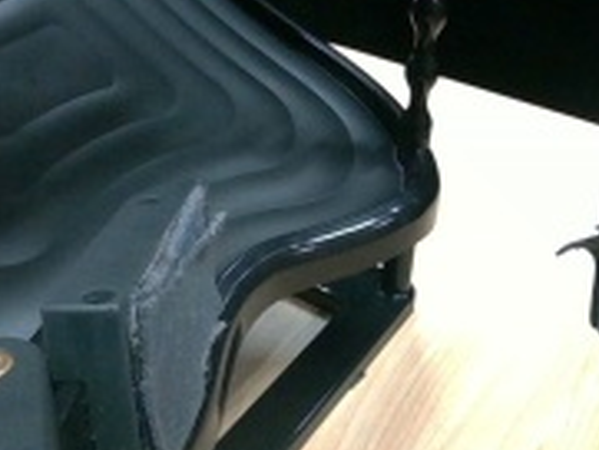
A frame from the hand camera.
Guess how far the spot at (368, 28) is from the lens. Measure in centimetres. Answer: 143.8
From this vantage point, how far off is the spot at (455, 51)? Measure in centimetres. Answer: 135.4
Who's closer to the camera, the spot at (445, 392) or the spot at (577, 4)? Answer: spot at (445, 392)
Distance between the spot at (455, 51) and the spot at (368, 28) please
Measure in centimetres. Answer: 18.8
how far away is the spot at (445, 392) from the spot at (574, 226)
Measure in centimetres. Answer: 17.9
For this image, is the camera closer to the spot at (263, 233) or not, when compared with the spot at (574, 226)? Reply YES or NO. Answer: YES
Is the spot at (249, 246) less than 20 centimeters out from the lens? Reply YES or NO. Answer: NO
